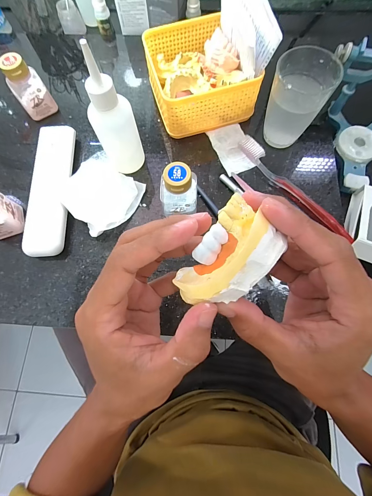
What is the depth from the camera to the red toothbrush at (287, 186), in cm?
30.9
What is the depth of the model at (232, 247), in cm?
13.0
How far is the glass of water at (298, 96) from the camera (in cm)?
29.8
